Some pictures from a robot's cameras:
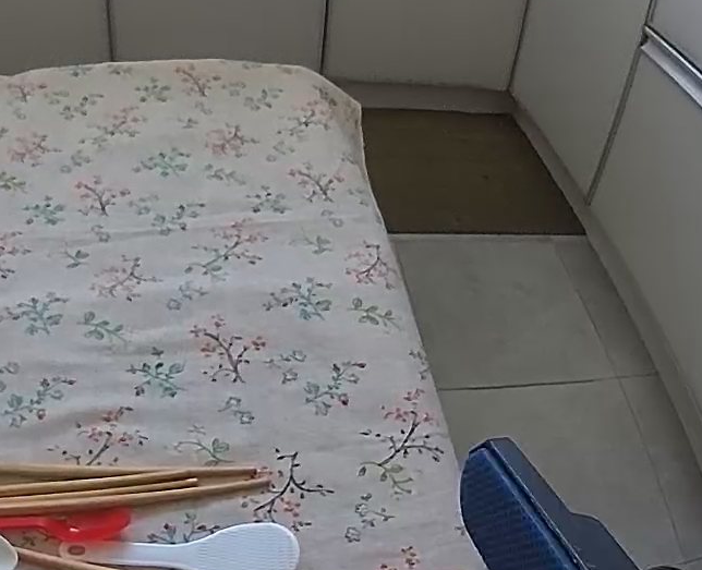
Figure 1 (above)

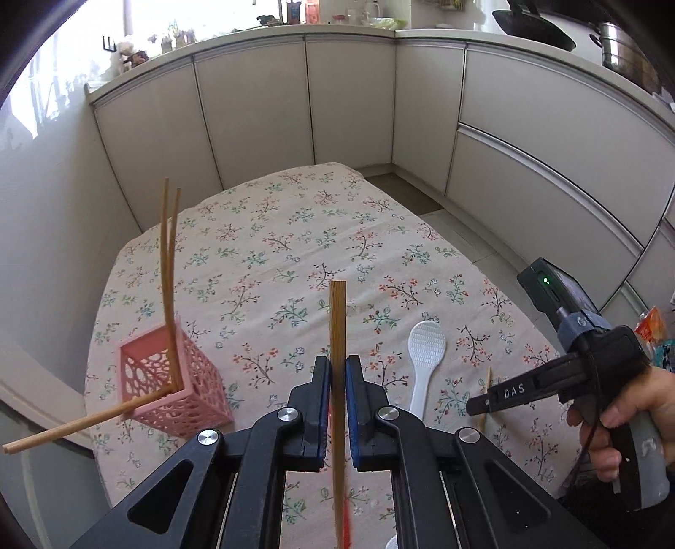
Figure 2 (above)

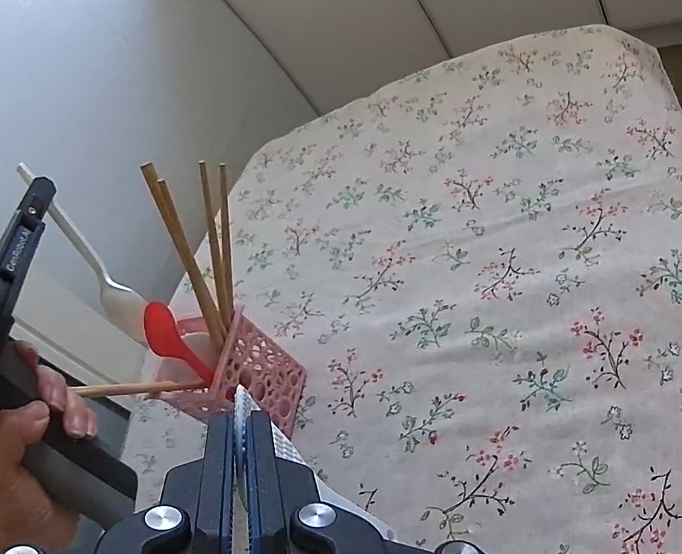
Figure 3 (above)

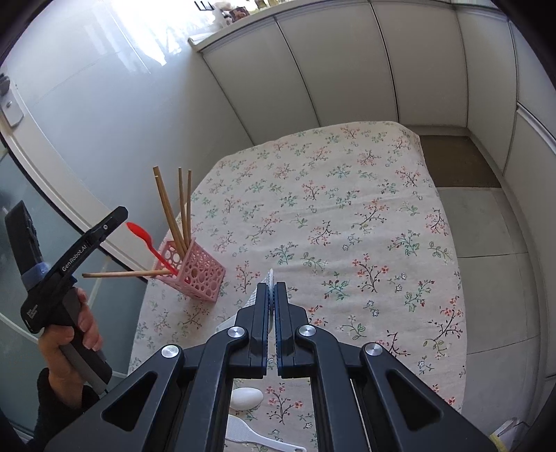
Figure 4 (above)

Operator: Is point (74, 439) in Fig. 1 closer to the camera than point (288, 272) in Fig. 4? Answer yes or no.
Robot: No.
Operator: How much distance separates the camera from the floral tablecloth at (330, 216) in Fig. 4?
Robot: Around 36.8 centimeters.
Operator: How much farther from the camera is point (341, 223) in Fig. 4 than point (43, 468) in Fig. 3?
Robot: 16.9 centimeters.
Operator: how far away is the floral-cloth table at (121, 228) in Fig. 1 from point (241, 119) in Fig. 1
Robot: Around 20.5 centimeters.
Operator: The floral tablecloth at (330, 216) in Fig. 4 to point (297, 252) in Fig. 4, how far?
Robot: Around 9.1 centimeters.
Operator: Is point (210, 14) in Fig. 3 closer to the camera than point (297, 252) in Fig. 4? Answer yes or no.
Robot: No.
